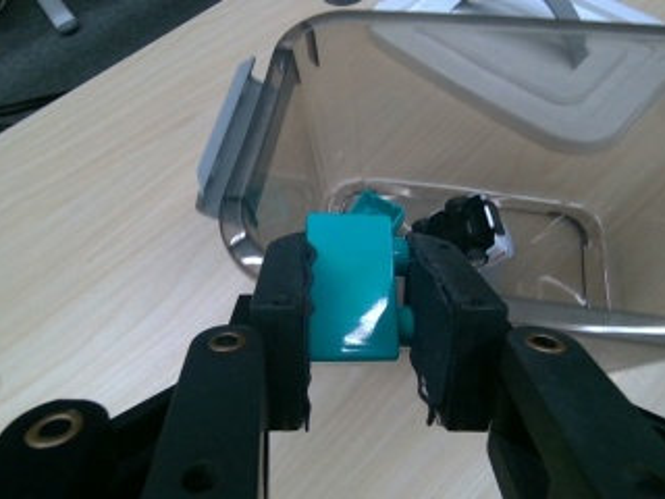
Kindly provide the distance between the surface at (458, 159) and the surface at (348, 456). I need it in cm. Approx. 21.3 cm.
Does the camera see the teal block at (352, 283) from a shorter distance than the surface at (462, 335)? No.
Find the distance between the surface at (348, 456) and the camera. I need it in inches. Approx. 10.3 in.
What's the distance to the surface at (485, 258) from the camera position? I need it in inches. Approx. 10.4 in.
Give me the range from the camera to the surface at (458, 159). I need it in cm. Approx. 32.7 cm.
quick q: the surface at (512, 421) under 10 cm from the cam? Yes.
